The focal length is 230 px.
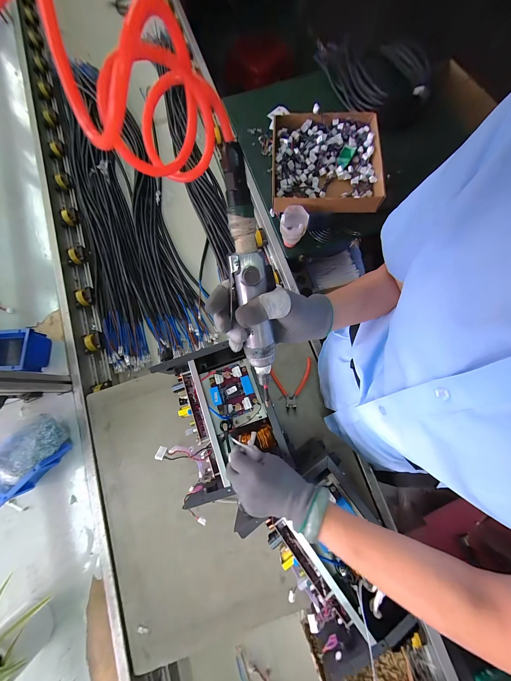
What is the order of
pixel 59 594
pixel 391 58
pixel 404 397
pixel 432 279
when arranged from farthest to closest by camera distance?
pixel 391 58
pixel 59 594
pixel 404 397
pixel 432 279

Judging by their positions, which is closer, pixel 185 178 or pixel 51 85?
pixel 185 178

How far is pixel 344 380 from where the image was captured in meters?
0.426

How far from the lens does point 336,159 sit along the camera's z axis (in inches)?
23.87

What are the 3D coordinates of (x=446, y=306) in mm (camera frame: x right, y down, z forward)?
(168, -30, 204)

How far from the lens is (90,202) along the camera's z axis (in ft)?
2.577

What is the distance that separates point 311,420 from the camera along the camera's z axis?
1.862 ft

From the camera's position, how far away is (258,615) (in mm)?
496

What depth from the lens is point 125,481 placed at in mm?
553

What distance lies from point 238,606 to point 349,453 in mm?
409

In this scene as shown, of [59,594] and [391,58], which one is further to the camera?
[391,58]

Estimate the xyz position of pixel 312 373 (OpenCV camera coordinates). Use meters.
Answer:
(0.142, 0.082, 0.575)

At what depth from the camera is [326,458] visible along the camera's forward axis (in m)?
0.420

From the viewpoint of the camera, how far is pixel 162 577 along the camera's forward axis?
0.513m

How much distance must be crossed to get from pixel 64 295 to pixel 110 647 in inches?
33.06

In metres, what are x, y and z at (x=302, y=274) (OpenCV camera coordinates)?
(0.140, -0.196, 0.689)

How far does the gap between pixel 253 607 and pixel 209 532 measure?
0.173 metres

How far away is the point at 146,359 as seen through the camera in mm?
681

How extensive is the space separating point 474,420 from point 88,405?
2.423 feet

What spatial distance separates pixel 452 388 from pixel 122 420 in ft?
2.152

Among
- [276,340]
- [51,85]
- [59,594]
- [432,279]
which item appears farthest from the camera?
[51,85]

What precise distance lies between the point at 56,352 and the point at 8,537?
1.412 ft

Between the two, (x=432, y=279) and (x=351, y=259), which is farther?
(x=351, y=259)
